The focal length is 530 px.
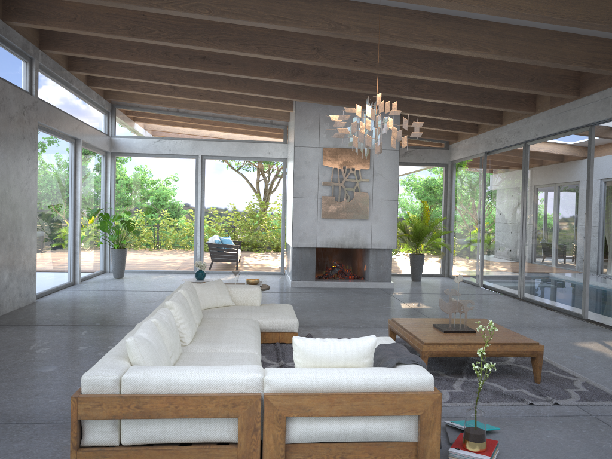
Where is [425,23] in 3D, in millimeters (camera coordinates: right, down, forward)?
(1356, -2348, 6027)

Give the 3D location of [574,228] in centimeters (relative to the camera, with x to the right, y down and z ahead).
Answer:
(395, -1, 781)

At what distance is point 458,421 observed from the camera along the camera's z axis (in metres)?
3.51

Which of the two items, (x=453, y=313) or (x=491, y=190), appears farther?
(x=491, y=190)

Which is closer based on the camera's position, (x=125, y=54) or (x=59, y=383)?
(x=59, y=383)

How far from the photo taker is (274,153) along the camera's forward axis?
12106 millimetres

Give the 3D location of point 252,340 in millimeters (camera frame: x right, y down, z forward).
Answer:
(-458, 949, 4539)

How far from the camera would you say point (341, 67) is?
284 inches

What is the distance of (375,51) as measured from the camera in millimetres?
7168

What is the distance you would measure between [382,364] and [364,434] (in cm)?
44

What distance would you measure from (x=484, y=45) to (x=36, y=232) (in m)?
6.67

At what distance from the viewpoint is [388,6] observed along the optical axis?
5.98 meters

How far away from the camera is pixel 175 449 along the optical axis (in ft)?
9.12

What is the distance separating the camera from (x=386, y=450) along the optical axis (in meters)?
2.93

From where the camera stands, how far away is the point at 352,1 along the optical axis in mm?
5941

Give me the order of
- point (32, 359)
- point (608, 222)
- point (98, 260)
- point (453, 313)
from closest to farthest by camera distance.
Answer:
point (32, 359), point (453, 313), point (98, 260), point (608, 222)

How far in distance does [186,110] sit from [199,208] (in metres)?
2.24

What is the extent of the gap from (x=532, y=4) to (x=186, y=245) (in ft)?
29.3

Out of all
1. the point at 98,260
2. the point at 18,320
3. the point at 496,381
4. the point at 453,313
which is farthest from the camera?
the point at 98,260

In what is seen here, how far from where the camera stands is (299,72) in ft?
27.1

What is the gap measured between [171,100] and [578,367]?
930 cm

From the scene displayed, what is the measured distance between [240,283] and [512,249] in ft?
17.4

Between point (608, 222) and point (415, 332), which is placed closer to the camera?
point (415, 332)
